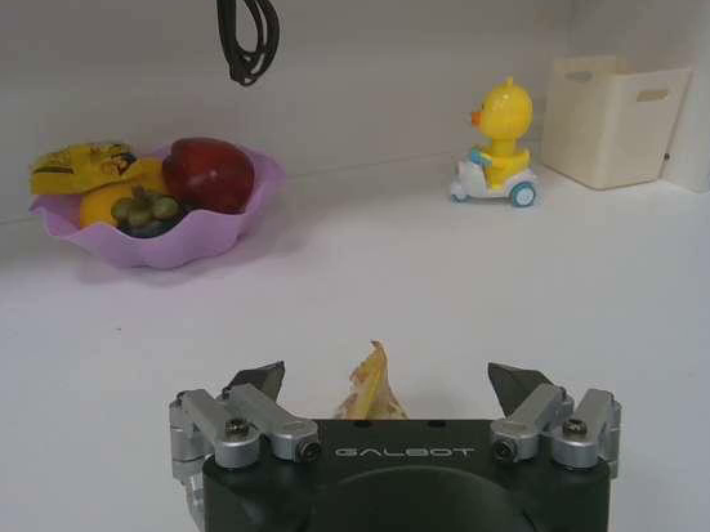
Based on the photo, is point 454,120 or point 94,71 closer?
point 94,71

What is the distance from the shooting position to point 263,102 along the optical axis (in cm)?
56.6

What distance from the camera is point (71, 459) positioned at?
0.869 feet

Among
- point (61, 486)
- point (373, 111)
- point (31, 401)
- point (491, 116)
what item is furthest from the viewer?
point (373, 111)

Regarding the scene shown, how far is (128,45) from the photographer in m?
0.500

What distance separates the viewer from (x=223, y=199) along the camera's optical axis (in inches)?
18.39

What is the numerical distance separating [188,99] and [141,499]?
423 mm

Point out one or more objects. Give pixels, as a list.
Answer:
- small yellow wrapper (369, 387)

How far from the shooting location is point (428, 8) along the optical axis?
1.882 feet

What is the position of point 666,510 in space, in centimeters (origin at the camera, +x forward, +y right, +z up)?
(22.0, 13.7, -10.8)

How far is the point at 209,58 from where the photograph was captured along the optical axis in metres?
0.529

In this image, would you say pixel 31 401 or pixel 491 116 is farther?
pixel 491 116

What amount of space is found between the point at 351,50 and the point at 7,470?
49.8 centimetres

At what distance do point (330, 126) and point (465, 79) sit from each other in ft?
0.605

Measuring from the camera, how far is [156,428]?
0.921 feet

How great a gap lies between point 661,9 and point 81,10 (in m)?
0.588

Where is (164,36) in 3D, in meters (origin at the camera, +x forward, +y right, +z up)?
(0.506, -0.192, 0.232)

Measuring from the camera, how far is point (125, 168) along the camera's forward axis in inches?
17.96
